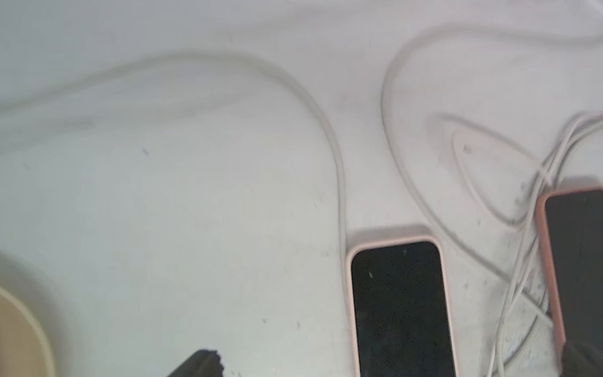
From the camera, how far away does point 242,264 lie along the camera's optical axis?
26.1 centimetres

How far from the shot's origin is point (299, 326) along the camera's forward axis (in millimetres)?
260

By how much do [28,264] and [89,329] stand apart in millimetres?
55

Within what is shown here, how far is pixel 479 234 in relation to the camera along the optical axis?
0.26 m

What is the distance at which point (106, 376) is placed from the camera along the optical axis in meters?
0.26

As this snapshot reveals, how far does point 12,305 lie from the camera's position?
0.847 feet

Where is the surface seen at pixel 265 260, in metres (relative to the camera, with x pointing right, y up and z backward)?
(-0.022, -0.047, -0.260)

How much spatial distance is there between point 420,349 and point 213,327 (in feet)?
0.48

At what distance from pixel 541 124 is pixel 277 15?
232 mm

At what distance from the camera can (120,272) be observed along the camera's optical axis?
26.4cm

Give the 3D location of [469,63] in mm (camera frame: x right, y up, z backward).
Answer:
(139, 98, -260)

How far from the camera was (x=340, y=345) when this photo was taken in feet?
0.85

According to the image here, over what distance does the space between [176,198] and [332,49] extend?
15.1 centimetres

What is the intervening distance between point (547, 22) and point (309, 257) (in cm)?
27.5

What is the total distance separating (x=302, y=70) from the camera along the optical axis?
264mm

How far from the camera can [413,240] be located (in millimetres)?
252

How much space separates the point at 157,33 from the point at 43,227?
0.14 metres

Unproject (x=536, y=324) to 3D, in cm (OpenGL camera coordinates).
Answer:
(19.0, -10.4, -25.6)
